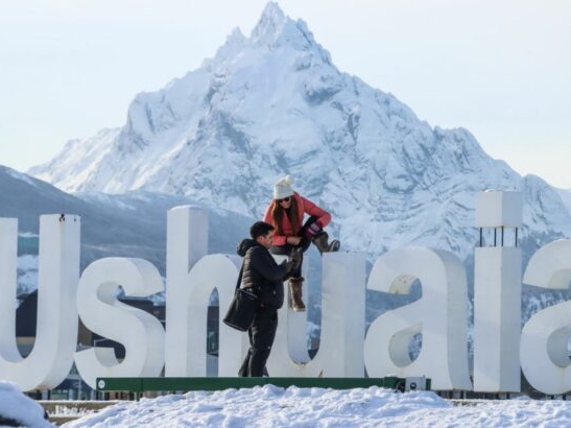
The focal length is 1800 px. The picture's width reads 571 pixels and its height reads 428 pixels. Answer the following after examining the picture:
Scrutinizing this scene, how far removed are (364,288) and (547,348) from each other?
2796 millimetres

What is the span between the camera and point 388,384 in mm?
22057

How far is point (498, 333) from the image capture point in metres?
26.2

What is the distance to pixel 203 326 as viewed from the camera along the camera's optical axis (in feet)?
92.7

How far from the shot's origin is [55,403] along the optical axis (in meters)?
25.0

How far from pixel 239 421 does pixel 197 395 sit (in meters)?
2.06

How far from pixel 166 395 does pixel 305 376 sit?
16.9 ft

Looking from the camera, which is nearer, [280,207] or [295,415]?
[295,415]

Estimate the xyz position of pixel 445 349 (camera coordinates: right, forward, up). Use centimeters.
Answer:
(235, 2653, -199)

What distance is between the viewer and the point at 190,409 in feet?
67.5

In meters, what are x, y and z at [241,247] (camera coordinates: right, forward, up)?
(-0.62, 25.39, -0.48)

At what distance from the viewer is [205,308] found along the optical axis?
2837 centimetres

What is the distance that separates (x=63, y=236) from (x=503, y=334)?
7.54 metres

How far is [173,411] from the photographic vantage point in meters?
20.7

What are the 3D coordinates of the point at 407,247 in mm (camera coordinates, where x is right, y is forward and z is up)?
(1850, 27328, -514)

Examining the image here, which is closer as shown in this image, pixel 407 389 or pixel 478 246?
pixel 407 389

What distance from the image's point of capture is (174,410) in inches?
816

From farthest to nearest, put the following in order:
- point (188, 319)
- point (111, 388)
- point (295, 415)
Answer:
point (188, 319) → point (111, 388) → point (295, 415)

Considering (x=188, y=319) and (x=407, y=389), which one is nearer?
(x=407, y=389)

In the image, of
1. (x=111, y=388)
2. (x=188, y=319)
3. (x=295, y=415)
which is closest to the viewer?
(x=295, y=415)

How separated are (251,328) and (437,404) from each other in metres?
5.49

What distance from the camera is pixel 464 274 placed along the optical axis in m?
26.7

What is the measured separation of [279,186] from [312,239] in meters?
1.06
